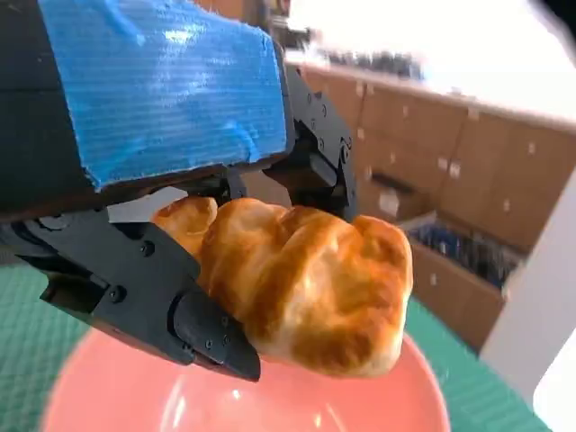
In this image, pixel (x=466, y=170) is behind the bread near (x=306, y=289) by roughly 1.57 meters.
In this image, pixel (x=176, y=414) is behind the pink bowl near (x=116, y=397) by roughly 0.04 meters.
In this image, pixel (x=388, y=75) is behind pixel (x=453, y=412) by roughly 1.84 meters.
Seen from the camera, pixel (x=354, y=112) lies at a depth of 2.16 meters.
